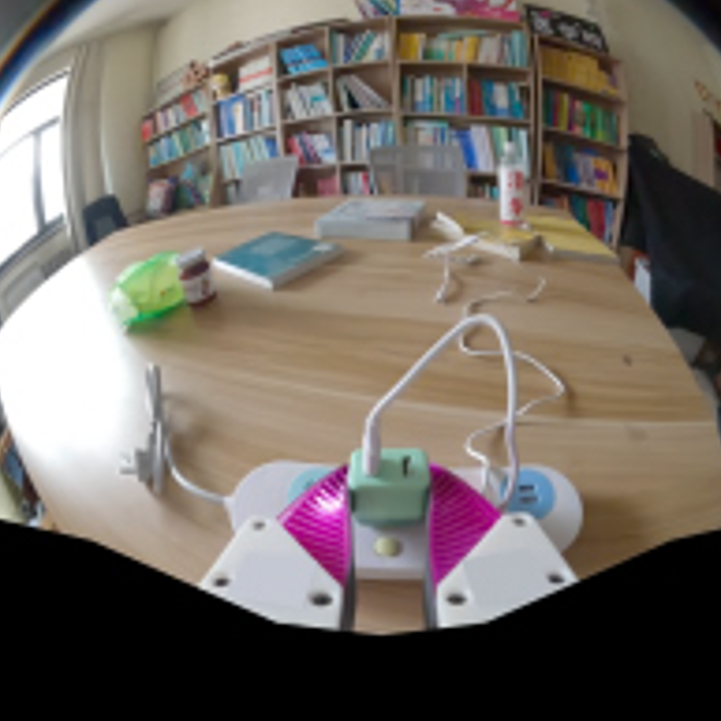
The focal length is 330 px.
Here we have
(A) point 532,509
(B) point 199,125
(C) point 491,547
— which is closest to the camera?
(C) point 491,547

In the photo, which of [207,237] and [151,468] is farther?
[207,237]

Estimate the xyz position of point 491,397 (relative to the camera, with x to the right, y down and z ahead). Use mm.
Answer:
(125, 37, 295)

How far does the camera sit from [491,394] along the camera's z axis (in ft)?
0.981

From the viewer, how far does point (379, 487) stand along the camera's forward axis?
0.125 m

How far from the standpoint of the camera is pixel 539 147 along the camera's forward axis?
1.358 m

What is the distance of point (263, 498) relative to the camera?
196mm

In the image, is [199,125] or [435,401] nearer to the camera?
[435,401]

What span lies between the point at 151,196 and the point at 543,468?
3.327 metres

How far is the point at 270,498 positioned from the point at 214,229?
0.994 meters

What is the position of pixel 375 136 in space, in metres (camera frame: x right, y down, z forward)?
(0.071, -1.380, 1.677)

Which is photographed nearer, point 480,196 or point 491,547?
point 491,547

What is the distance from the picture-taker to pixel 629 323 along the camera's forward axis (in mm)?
358

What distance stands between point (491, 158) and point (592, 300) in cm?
160.4

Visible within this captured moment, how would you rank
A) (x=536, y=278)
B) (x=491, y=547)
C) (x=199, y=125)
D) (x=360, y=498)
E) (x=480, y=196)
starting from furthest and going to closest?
(x=199, y=125) > (x=480, y=196) > (x=536, y=278) > (x=360, y=498) > (x=491, y=547)

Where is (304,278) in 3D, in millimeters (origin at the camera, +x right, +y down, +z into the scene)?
(-97, -139, 540)

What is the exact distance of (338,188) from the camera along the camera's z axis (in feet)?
6.517

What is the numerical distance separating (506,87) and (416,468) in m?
2.108

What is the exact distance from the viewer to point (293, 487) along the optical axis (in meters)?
0.203

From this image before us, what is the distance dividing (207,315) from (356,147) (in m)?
1.820

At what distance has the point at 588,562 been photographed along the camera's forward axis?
0.154 m

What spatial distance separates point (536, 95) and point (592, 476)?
6.684 ft

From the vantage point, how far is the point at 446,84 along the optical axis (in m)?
1.333
